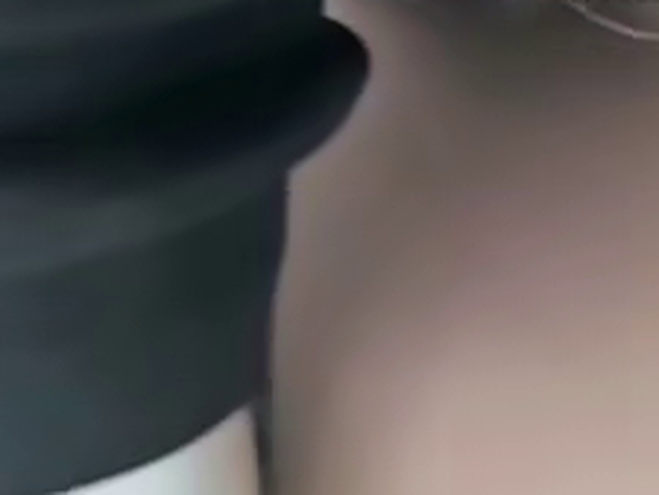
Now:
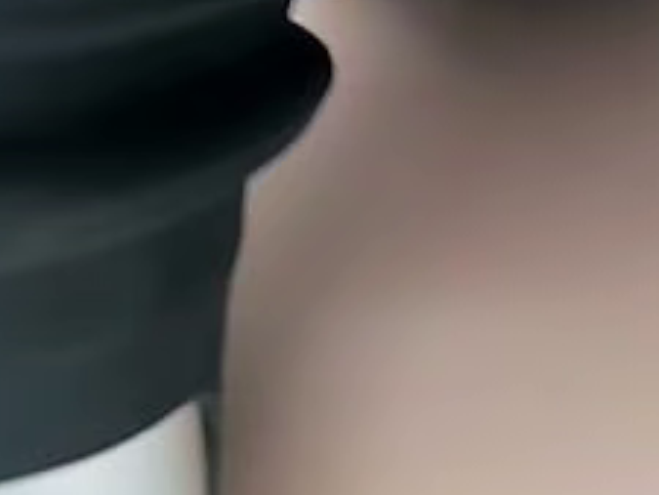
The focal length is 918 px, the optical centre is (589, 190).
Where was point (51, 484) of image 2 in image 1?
on the gripper
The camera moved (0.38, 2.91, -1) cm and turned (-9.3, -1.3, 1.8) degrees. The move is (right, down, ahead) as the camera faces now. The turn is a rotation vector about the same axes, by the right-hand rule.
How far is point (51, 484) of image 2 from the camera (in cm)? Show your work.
Same point in image 1: it moves with the camera, so can't triangulate
Depth: about 6.4 cm
